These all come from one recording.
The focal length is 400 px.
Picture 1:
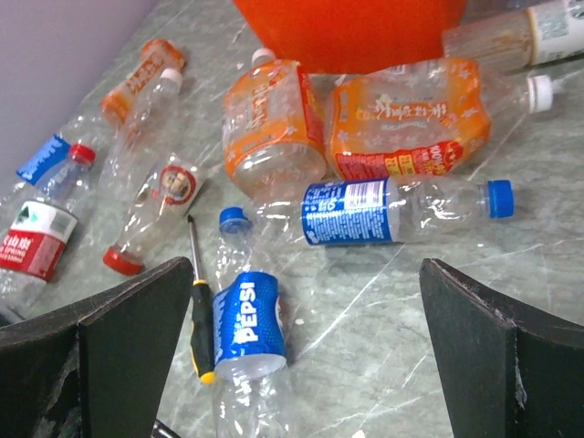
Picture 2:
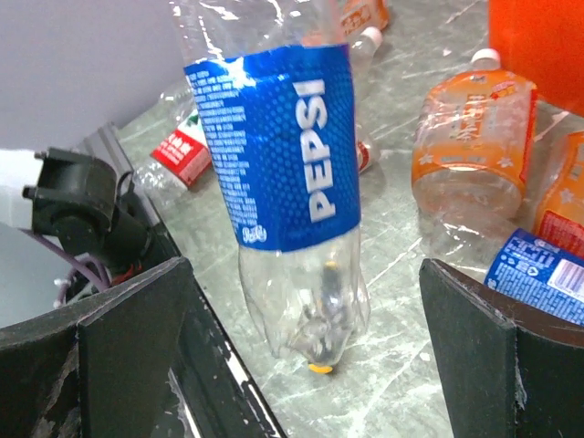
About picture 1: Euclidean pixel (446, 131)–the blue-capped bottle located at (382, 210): 9.1 centimetres
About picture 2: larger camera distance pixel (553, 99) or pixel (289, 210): pixel (553, 99)
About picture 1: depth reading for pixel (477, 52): 36.7 centimetres
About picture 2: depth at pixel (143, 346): 11.4 centimetres
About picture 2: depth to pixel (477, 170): 32.2 centimetres
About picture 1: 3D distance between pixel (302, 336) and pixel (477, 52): 31.5 centimetres
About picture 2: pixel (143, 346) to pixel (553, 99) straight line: 47.1 centimetres
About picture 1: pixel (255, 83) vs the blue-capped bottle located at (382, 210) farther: pixel (255, 83)
